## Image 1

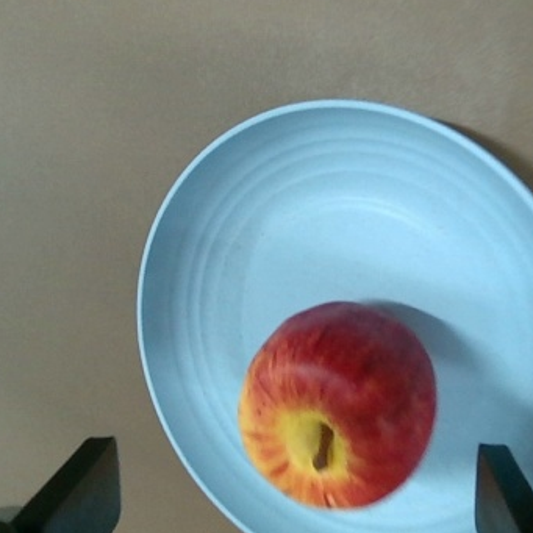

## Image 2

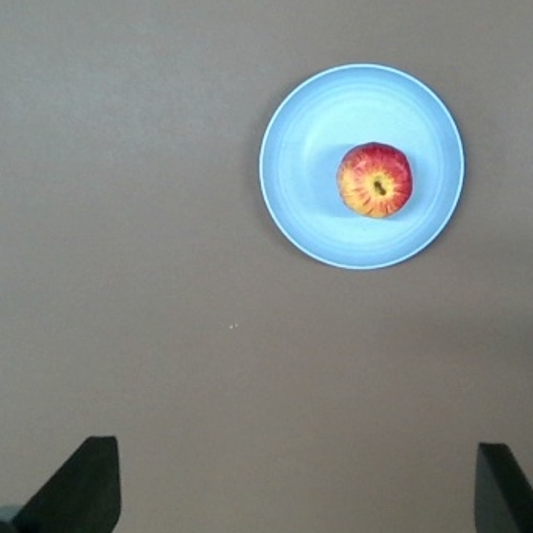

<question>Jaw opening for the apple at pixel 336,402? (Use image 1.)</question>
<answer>2.6 inches</answer>
